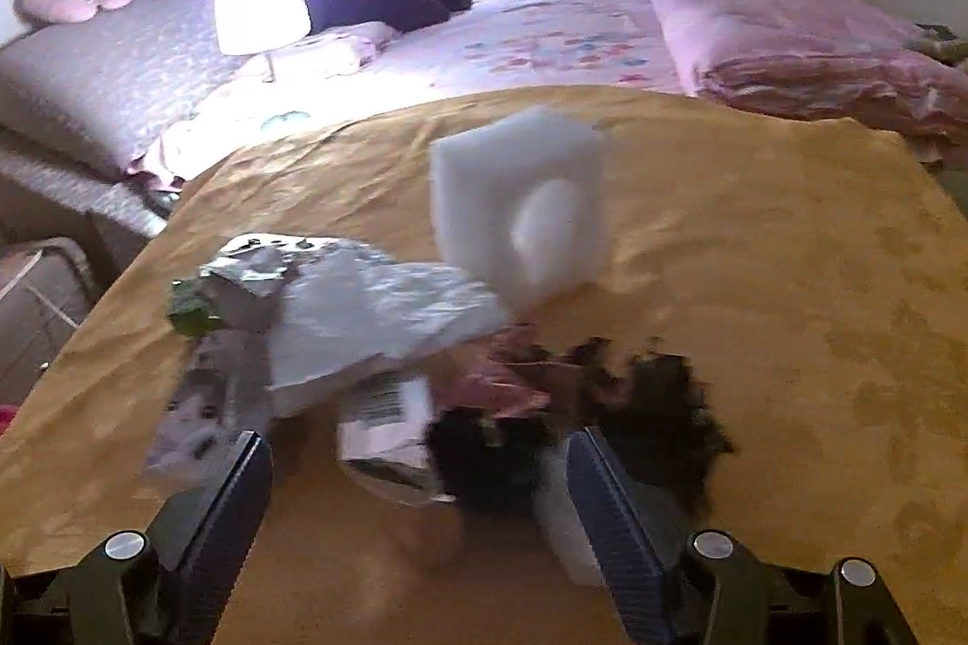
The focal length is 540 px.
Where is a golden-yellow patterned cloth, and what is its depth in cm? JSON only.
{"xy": [816, 343], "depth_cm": 18.9}
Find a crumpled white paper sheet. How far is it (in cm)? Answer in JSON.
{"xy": [390, 316], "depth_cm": 18.8}
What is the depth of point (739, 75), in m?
0.61
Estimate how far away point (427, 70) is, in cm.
106.7
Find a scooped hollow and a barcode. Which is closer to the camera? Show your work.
Scooped hollow: at (512, 198), depth ≈ 19.6 cm
Barcode: at (385, 413), depth ≈ 17.0 cm
Compare the depths: 17.0 < 19.6
Answer: barcode
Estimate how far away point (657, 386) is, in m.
0.16
